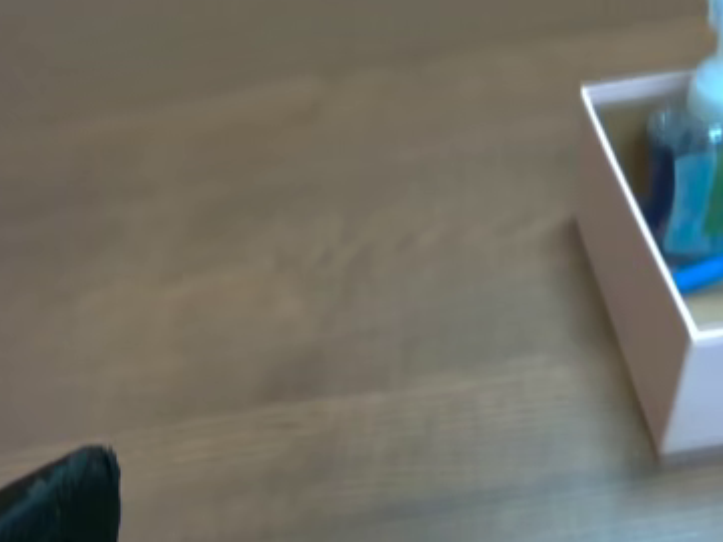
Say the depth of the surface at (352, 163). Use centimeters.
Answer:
Roughly 53.5 cm.
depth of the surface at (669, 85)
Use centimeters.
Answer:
36.5 cm.
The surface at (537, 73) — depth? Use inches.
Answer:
It's roughly 22.6 in from the lens.
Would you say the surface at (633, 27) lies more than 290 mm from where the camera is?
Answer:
Yes
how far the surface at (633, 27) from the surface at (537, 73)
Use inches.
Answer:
Approximately 4.7 in.
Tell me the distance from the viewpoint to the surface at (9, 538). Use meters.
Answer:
Maybe 0.078 m.
